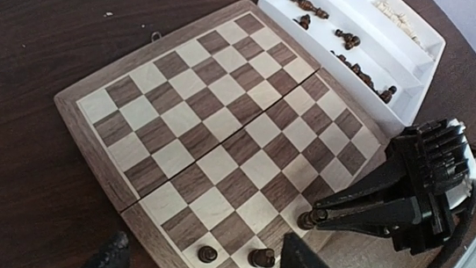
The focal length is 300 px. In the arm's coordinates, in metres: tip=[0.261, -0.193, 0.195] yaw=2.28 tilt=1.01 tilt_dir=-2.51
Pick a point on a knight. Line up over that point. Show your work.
Knight: pixel (262, 259)
Where the gripper would land: (182, 258)
Error right in the picture: about 0.062 m
Error up in the picture: about -0.003 m
Picture right, in the arm's axes = (cos(yaw), sin(yaw)) = (cos(2.28), sin(2.28)) = (-0.651, 0.759)
Picture up, in the arm's axes = (-sin(yaw), cos(yaw)) = (-0.759, -0.651)
Move = error right * picture right + error up * picture up = 0.062 * (-0.651, 0.759) + (-0.003) * (-0.759, -0.651) = (-0.038, 0.049) m
Target = tip + move = (0.261, -0.193) + (-0.038, 0.049) = (0.223, -0.144) m
Length of the move = sqrt((-0.038)^2 + 0.049^2) = 0.062 m
Lined up before the move (within 0.02 m)? 0.062 >= 0.02, so no
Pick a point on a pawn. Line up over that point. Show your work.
Pawn: pixel (206, 254)
Where the gripper would land: (182, 258)
Error right in the picture: about 0.020 m
Error up in the picture: about 0.004 m
Picture right, in the arm's axes = (cos(yaw), sin(yaw)) = (cos(2.28), sin(2.28)) = (-0.651, 0.759)
Picture up, in the arm's axes = (-sin(yaw), cos(yaw)) = (-0.759, -0.651)
Move = error right * picture right + error up * picture up = 0.020 * (-0.651, 0.759) + 0.004 * (-0.759, -0.651) = (-0.016, 0.013) m
Target = tip + move = (0.261, -0.193) + (-0.016, 0.013) = (0.245, -0.180) m
Length of the move = sqrt((-0.016)^2 + 0.013^2) = 0.021 m
Lined up before the move (within 0.02 m)? 0.021 >= 0.02, so no
